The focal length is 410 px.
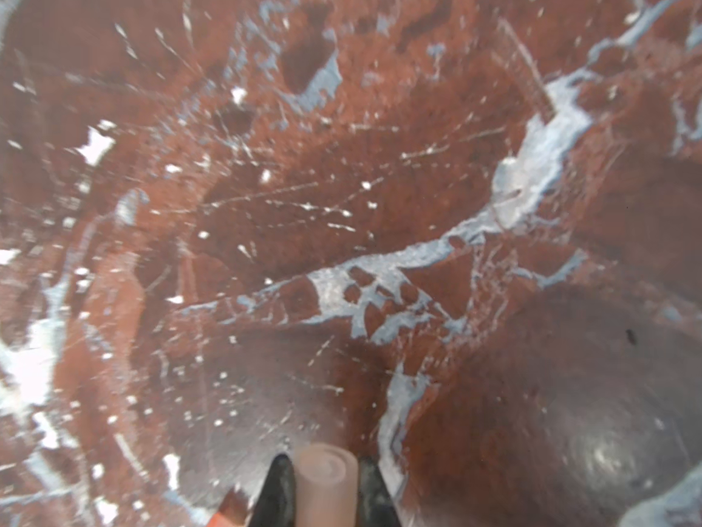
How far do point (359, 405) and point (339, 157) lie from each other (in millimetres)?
65

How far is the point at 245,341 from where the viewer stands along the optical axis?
0.122m

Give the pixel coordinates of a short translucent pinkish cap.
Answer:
[322,502]

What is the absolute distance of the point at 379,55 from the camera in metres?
0.113

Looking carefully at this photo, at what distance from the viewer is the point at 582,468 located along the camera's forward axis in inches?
4.33

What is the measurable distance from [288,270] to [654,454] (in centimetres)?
10.1

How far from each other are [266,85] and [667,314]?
118mm

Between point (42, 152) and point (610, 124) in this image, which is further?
point (42, 152)

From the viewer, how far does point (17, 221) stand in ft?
0.433

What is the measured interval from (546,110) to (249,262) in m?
0.089

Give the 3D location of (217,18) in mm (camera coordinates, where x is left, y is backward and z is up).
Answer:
(41, -119, 70)

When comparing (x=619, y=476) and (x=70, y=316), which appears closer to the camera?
(x=619, y=476)

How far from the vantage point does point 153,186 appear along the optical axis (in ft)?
0.407

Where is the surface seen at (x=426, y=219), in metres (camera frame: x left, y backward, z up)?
(-0.020, -0.113, 0.011)

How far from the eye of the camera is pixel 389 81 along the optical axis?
11.3cm

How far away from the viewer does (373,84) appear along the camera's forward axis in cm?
11.3

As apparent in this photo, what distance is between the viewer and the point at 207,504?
0.411ft
